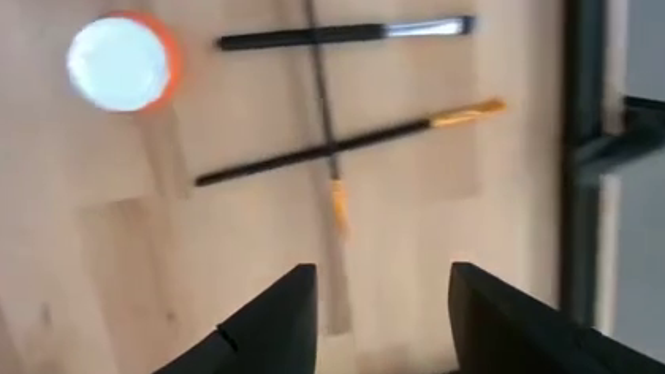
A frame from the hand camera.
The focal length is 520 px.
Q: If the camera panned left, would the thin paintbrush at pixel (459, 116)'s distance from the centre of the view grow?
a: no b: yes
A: b
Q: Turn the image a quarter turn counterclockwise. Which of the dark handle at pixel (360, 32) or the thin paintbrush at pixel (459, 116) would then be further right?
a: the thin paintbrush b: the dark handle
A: a
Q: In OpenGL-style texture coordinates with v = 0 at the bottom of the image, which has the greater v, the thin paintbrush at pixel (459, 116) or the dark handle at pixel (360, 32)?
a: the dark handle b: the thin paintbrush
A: a
